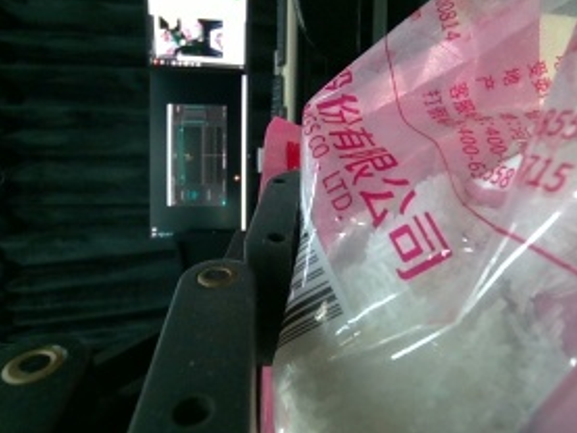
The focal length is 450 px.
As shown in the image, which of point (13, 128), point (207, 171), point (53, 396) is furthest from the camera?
point (13, 128)

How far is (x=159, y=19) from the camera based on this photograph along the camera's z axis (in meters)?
1.826

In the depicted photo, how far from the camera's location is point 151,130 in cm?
177.6

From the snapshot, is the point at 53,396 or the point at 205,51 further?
the point at 205,51

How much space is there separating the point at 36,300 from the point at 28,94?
904 mm

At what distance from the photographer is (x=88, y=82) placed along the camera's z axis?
204.3 centimetres

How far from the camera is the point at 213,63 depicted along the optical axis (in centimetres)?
182.5

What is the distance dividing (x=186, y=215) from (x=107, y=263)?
58.1 centimetres

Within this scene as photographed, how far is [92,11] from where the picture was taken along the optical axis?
2.013m

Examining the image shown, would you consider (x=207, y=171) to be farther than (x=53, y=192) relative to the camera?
No

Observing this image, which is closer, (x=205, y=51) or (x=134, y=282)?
(x=205, y=51)

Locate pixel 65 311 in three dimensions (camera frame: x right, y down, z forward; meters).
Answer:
(-0.991, 0.425, 2.149)

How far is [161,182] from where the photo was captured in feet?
5.843

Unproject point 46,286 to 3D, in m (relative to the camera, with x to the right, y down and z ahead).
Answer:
(-1.066, 0.310, 2.137)

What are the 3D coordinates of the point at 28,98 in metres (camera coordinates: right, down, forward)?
(-1.109, -0.507, 2.054)

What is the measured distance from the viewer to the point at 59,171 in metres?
2.086

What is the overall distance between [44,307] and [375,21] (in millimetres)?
1865

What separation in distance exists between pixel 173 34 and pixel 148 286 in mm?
1098

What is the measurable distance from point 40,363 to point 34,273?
92.28 inches

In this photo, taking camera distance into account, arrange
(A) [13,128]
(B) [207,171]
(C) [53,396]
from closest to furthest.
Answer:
(C) [53,396]
(B) [207,171]
(A) [13,128]

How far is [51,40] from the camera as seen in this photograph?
202.7cm

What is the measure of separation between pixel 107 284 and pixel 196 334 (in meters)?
2.238

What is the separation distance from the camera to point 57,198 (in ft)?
6.885
